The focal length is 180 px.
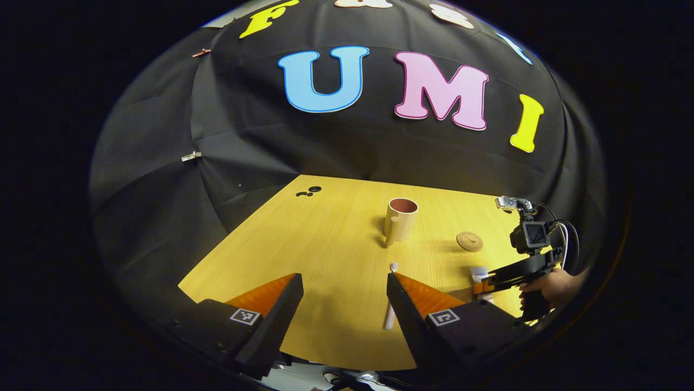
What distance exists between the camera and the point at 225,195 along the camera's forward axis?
2.220ft

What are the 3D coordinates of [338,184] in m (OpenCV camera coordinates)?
(-0.031, -0.073, 0.723)

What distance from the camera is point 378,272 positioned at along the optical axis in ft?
1.122

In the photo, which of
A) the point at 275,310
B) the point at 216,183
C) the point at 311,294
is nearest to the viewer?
the point at 275,310

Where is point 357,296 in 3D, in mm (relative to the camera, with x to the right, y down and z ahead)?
(22, 212, 289)

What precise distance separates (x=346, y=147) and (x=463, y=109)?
1.593 feet

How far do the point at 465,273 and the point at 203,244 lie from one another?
1023 mm

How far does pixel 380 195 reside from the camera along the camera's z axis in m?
0.646

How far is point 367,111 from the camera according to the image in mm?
527

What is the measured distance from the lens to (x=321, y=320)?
24.1 centimetres

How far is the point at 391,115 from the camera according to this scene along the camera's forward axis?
52.1 cm

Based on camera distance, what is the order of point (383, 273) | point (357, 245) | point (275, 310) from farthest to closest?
1. point (357, 245)
2. point (383, 273)
3. point (275, 310)

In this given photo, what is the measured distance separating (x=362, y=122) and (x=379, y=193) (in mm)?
309

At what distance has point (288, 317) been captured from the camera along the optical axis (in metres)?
0.095

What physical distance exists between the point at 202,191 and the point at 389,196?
0.828 meters

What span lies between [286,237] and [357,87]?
582 mm

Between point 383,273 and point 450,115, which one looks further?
point 450,115

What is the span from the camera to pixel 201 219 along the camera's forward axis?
0.602 meters

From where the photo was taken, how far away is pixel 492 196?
0.628 metres

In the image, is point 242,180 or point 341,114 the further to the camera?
point 242,180

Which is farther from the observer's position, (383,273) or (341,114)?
(341,114)

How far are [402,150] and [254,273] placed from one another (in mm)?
645

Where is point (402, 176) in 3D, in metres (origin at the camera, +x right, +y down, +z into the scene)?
(0.233, -0.112, 0.680)
